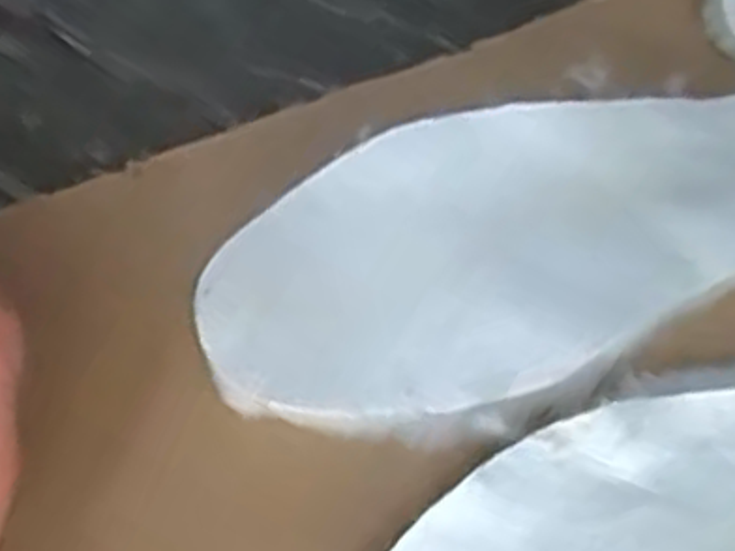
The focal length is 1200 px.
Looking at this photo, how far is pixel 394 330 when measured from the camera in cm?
31.7

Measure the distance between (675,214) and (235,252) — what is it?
13.0 centimetres

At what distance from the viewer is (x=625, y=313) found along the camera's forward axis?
13.03 inches

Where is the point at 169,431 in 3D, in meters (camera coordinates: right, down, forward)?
(-0.051, 0.041, 0.313)

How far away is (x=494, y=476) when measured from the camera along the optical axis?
11.41 inches

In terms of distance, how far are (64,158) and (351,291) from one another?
0.347 feet

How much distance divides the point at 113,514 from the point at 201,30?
17.8 centimetres

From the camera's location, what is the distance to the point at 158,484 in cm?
30.5

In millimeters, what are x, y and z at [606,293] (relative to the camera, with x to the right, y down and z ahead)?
(67, 5, 334)

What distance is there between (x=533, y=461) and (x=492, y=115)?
0.117 metres

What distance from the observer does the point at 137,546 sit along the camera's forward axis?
29.6cm

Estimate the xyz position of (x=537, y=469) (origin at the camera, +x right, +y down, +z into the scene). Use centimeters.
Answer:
(4.2, 4.8, 29.5)

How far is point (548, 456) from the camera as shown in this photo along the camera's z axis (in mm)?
297

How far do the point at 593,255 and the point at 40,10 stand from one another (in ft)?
0.659

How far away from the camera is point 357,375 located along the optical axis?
30.6cm

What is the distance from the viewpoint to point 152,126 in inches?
14.88

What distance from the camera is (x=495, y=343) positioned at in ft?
1.043
